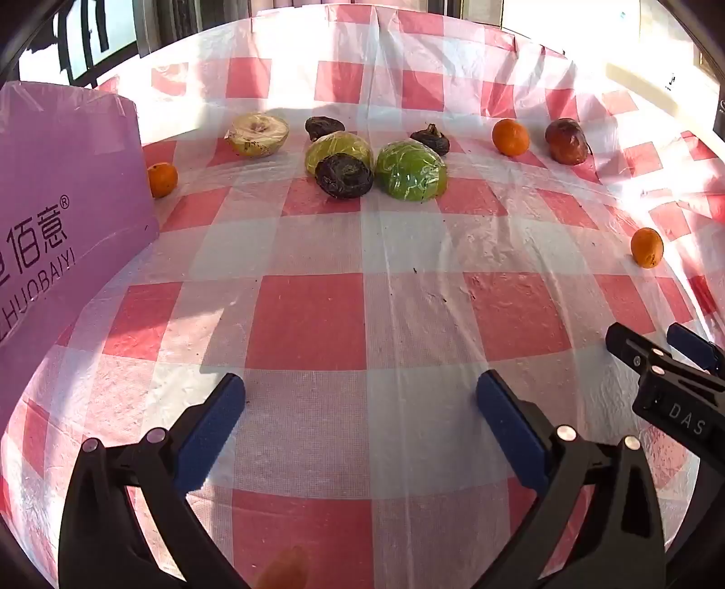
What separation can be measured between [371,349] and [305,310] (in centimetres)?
3.9

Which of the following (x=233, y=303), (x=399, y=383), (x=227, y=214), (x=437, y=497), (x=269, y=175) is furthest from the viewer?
(x=269, y=175)

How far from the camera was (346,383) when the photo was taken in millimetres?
116

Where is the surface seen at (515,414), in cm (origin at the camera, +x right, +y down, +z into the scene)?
(5.0, 3.8, 7.5)

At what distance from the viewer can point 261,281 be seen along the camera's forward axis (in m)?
0.150

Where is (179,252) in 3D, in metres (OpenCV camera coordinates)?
(-0.131, -0.033, 0.169)

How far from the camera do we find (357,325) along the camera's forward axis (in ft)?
0.438

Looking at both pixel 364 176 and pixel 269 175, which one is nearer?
pixel 364 176

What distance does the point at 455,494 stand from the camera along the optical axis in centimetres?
8.6

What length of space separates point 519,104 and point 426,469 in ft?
1.430

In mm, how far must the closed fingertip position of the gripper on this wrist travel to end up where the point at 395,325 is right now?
27

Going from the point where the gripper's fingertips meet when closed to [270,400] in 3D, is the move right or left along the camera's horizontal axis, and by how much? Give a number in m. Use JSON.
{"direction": "left", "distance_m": 0.039}

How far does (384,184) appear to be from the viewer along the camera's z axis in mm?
197

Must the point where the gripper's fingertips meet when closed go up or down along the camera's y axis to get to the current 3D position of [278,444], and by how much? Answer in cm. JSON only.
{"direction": "down", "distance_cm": 2.5}

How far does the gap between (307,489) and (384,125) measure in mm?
354

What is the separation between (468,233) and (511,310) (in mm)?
64

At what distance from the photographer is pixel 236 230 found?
179 mm

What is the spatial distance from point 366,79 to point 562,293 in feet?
1.021

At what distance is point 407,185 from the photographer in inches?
7.39

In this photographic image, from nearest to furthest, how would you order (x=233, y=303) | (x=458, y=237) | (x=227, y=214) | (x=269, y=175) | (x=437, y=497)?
(x=437, y=497) → (x=233, y=303) → (x=458, y=237) → (x=227, y=214) → (x=269, y=175)

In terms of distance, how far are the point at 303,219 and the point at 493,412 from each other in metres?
0.161

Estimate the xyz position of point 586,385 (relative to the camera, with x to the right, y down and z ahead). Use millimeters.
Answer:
(120, 46, 108)

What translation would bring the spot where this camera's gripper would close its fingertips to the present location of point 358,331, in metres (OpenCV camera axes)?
(-0.001, -0.019, 0.001)

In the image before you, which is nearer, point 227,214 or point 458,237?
point 458,237

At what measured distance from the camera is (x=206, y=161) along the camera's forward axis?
0.260m

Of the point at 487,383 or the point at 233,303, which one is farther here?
the point at 233,303

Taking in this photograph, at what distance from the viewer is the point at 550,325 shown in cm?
13.0
